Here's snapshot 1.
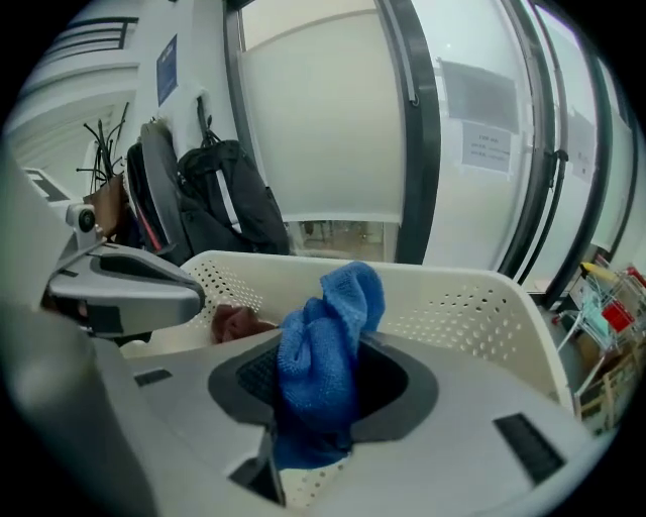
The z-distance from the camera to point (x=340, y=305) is 0.099 meters.
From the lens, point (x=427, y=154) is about 0.537 meters away.
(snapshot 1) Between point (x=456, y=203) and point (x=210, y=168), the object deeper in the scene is point (x=456, y=203).
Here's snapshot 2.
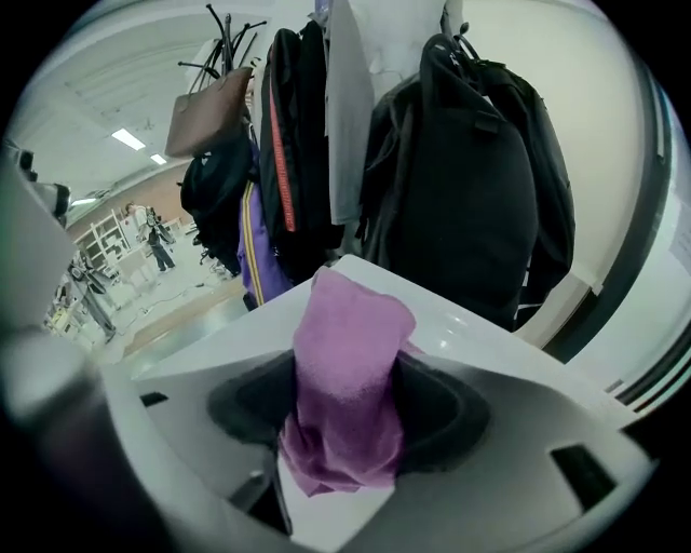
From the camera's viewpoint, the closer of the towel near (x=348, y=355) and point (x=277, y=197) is the towel near (x=348, y=355).
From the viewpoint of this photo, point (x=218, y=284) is 1.937 meters away.
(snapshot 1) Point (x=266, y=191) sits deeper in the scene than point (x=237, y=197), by 0.066 meters.
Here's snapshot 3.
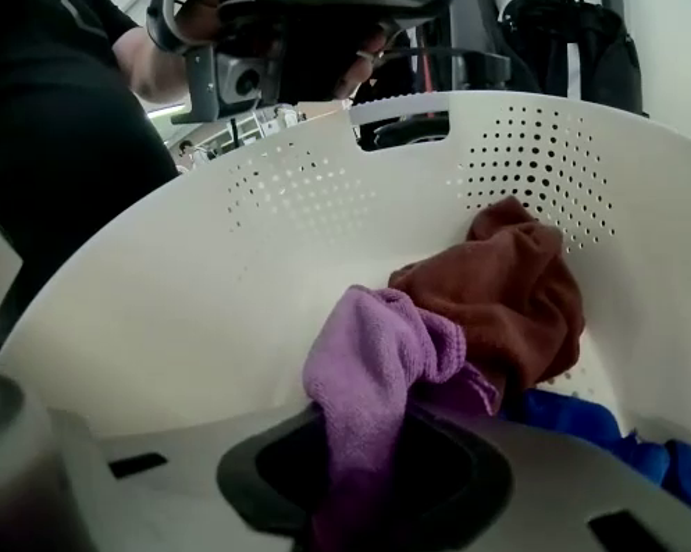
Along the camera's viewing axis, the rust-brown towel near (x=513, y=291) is 0.100 meters out.
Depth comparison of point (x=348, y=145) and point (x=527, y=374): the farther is point (x=348, y=145).
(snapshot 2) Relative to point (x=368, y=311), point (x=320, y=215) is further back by 0.307 meters.
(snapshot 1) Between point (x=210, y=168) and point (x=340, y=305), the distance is 0.627 meters.
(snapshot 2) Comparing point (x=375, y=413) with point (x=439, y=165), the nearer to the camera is point (x=375, y=413).
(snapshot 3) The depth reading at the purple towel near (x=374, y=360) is 0.089 meters.
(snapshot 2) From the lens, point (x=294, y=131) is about 0.314 meters away.
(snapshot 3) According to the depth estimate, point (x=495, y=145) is 0.125 meters from the camera.
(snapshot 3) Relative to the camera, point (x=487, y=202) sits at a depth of 0.151 meters.
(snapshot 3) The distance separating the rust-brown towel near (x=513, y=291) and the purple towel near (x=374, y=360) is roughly 0.091 meters.
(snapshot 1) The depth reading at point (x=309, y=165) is 0.811 meters.
